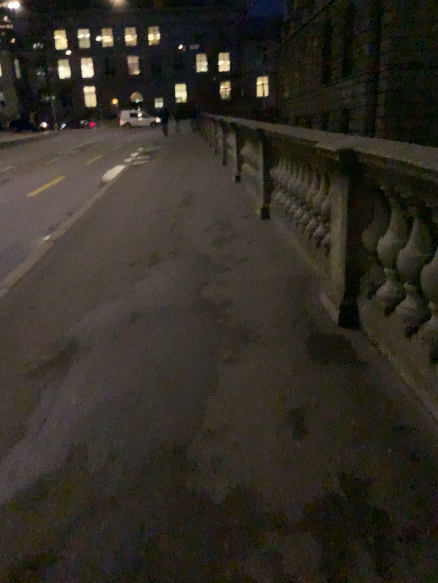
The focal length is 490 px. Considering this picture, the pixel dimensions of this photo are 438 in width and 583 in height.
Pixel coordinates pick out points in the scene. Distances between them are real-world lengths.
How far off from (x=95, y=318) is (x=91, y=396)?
104cm

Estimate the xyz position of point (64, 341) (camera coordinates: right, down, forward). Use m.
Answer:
(-0.98, 0.36, 3.11)

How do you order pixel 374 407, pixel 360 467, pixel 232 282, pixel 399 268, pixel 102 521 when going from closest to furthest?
pixel 102 521 → pixel 360 467 → pixel 374 407 → pixel 399 268 → pixel 232 282

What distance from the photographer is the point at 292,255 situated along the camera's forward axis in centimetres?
444

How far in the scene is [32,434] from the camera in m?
2.20

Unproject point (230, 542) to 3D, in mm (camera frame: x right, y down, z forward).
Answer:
(40, 828, 1573)

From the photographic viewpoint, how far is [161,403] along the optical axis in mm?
2352

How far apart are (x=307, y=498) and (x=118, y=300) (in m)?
2.35

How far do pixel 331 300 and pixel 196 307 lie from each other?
0.93 metres

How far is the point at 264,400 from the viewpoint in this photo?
2307mm

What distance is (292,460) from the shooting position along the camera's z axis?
1.91 meters

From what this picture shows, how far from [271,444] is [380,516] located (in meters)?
0.52

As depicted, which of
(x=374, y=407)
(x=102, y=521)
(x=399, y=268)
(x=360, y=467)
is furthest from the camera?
(x=399, y=268)

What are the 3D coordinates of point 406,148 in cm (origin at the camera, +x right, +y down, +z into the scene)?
(86, -63, 224)

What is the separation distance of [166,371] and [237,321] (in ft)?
2.36

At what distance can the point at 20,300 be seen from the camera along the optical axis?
3.91 meters

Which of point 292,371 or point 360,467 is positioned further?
point 292,371

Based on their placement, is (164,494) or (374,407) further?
(374,407)

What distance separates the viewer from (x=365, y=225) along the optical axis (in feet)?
9.30

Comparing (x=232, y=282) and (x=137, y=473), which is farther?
(x=232, y=282)

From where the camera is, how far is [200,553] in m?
1.54

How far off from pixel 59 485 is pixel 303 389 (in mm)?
1169

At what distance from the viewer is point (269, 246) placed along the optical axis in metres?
4.77
